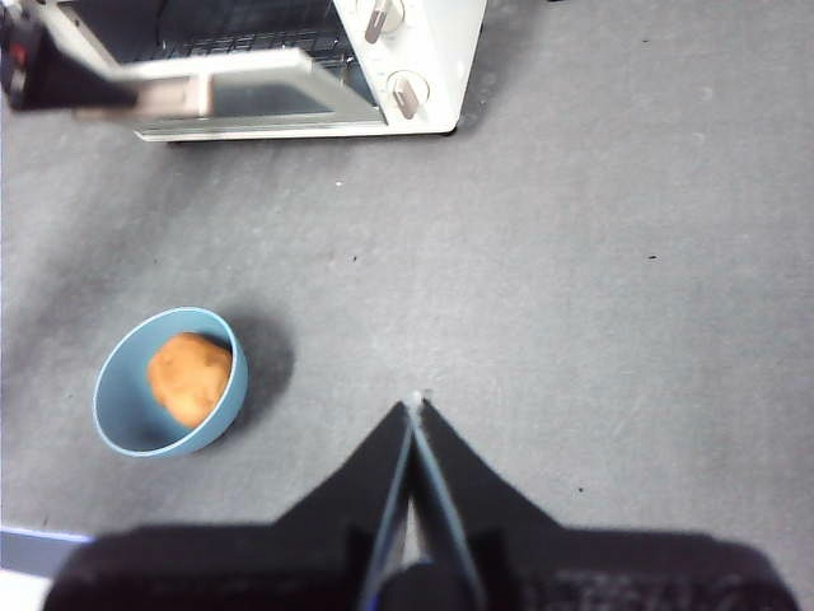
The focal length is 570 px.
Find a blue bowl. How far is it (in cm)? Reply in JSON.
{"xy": [134, 425], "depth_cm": 45.7}
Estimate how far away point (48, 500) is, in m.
0.48
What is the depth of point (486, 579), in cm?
6.5
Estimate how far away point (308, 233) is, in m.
0.54
